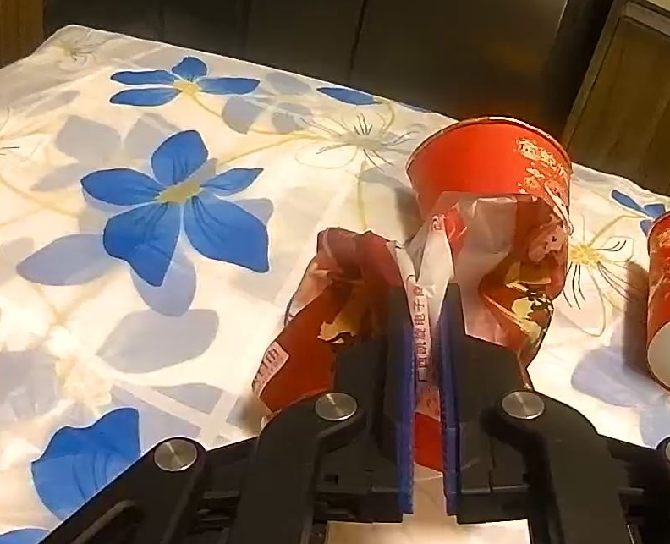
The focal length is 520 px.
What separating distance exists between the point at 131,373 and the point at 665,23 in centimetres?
83.2

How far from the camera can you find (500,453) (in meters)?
0.071

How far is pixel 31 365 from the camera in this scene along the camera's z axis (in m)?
0.156

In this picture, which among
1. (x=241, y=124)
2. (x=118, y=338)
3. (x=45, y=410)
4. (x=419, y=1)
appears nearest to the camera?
(x=45, y=410)

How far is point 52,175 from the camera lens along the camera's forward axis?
0.229 m

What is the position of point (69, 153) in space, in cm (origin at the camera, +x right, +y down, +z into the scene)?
(-14.2, -5.5, 24.5)

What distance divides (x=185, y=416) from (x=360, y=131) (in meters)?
0.230

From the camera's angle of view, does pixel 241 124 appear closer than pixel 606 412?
No

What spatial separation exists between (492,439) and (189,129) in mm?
263

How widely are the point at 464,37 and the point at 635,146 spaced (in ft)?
1.127

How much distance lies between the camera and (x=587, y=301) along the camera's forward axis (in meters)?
0.236

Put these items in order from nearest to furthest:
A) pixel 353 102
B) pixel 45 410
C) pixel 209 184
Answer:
pixel 45 410, pixel 209 184, pixel 353 102

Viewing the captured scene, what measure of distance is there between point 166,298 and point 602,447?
16.6cm

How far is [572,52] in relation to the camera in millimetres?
710

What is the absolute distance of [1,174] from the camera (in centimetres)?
22.0

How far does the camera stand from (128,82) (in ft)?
1.046

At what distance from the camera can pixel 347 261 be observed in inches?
5.24

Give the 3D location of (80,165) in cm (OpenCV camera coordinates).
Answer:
(-13.1, -4.8, 24.0)

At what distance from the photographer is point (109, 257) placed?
7.96 inches

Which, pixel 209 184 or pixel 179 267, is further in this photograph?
pixel 209 184

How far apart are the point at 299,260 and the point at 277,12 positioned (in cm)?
95.5

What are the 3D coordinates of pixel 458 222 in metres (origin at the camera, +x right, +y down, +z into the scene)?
(0.029, -0.012, 0.122)
